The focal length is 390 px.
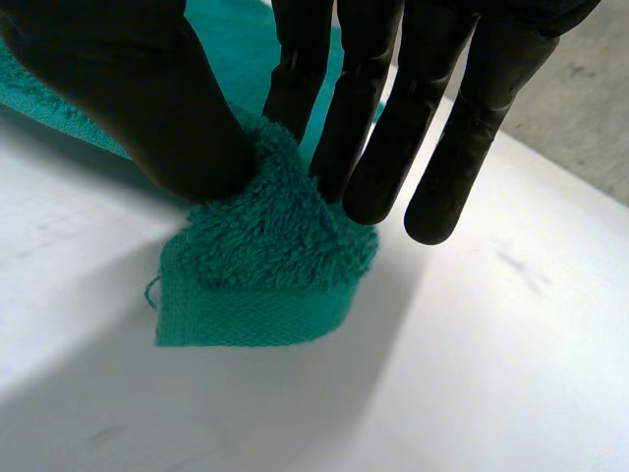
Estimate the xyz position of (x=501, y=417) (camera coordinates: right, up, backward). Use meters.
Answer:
(0.069, -0.067, -0.140)

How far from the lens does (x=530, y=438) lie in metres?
0.138

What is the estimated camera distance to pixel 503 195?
0.328 meters

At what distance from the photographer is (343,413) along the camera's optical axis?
0.378ft

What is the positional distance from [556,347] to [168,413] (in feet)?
0.593

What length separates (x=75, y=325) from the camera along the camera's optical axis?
0.334 ft

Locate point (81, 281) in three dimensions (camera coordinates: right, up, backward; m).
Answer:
(-0.067, -0.014, -0.112)

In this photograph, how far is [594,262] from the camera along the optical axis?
0.299 metres

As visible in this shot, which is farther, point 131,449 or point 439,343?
point 439,343

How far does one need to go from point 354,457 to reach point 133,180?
12.6cm

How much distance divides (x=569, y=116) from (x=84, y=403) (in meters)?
0.613

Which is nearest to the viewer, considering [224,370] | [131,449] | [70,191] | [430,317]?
[131,449]

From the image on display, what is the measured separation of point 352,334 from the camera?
14.0 centimetres

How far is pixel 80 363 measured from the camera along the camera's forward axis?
0.095 m

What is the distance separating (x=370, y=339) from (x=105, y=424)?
0.087 meters

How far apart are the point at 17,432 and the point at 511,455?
0.142 meters

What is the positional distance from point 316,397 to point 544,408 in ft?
0.329

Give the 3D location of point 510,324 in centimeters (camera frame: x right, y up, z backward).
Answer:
(9.7, -4.4, -18.6)

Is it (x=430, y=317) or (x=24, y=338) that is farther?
(x=430, y=317)

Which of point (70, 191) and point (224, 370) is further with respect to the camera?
point (70, 191)

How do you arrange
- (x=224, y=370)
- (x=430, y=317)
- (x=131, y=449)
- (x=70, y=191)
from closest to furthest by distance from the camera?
(x=131, y=449), (x=224, y=370), (x=70, y=191), (x=430, y=317)

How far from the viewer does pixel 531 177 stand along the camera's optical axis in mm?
417

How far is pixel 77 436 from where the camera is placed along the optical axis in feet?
0.276
